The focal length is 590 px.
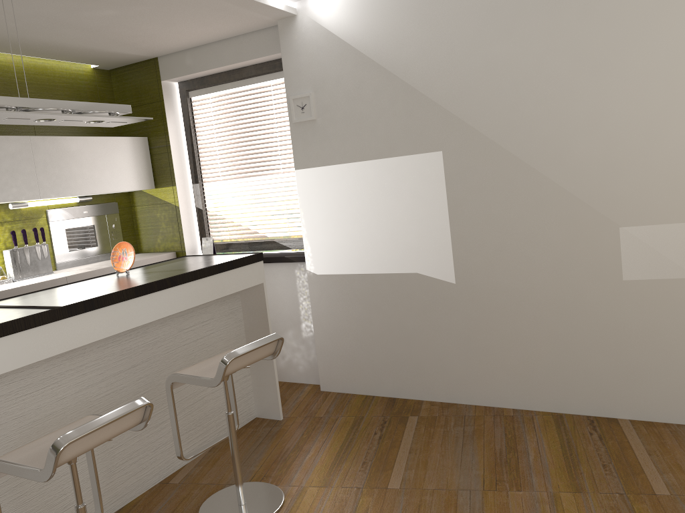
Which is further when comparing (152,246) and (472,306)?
(152,246)

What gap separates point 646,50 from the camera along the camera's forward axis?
3073 mm

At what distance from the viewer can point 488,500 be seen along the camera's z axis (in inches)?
109

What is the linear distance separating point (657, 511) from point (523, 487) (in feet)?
1.86

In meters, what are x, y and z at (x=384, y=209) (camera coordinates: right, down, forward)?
(0.28, -0.31, 3.93)

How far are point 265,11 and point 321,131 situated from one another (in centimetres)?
84

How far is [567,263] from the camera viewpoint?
11.3 feet

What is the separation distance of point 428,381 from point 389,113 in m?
1.79

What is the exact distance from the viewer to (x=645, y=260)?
10.6ft

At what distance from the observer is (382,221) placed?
13.0ft

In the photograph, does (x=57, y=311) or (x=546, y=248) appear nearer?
(x=57, y=311)

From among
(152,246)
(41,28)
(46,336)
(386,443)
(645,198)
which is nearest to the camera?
(46,336)

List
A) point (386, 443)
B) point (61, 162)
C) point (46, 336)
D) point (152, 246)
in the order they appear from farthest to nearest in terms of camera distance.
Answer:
point (152, 246) → point (61, 162) → point (386, 443) → point (46, 336)

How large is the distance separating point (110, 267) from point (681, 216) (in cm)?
376

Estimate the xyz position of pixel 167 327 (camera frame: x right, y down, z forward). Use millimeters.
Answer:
(-993, 405, 3368)

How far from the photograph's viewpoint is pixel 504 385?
374 centimetres

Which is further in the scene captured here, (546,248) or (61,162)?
(61,162)

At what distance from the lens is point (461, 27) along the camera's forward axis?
3.50 metres

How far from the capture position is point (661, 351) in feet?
10.8

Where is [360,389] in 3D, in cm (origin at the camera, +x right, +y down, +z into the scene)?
(13, 96, 425)

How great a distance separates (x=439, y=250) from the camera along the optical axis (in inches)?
149

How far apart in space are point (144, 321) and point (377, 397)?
6.09 feet

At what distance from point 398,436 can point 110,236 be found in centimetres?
298
